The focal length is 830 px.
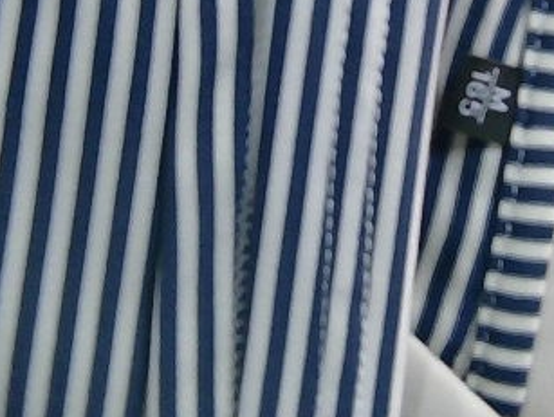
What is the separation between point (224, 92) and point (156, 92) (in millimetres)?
11

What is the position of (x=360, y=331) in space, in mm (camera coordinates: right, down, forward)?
(13, 19, 135)

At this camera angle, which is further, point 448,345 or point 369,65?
point 448,345

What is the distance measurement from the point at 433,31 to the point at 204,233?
0.160 ft

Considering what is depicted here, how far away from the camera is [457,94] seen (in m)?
0.14

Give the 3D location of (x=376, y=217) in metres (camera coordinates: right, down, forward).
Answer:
(0.016, 0.001, 0.133)

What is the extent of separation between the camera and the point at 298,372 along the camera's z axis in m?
0.14

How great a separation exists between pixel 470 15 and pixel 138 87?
0.06 metres

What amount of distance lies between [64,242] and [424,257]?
6.2 centimetres

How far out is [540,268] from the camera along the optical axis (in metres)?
0.15

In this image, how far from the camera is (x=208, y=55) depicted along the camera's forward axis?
130 mm

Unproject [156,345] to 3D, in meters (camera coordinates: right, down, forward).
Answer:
(-0.019, 0.022, 0.137)

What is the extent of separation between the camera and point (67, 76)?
5.18 inches

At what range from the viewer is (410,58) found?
0.427ft

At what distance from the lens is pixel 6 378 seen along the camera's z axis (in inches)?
5.37

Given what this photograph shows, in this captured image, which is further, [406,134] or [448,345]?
[448,345]

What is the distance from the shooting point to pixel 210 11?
129mm

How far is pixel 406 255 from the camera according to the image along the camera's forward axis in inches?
5.31

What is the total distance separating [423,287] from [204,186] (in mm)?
46

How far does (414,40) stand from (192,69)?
3.5 cm

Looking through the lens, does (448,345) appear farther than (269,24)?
Yes
